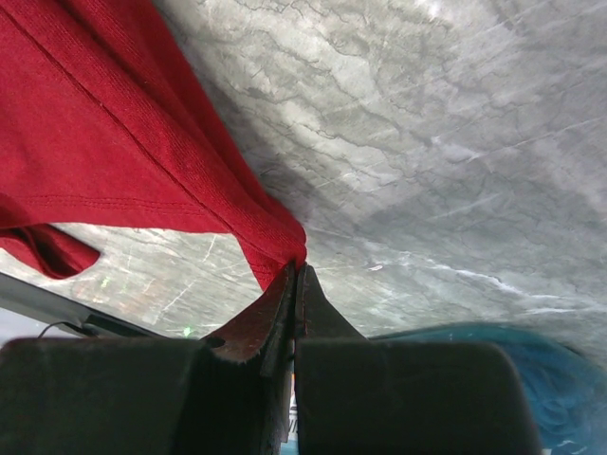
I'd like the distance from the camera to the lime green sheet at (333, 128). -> There isn't a lime green sheet in this view.
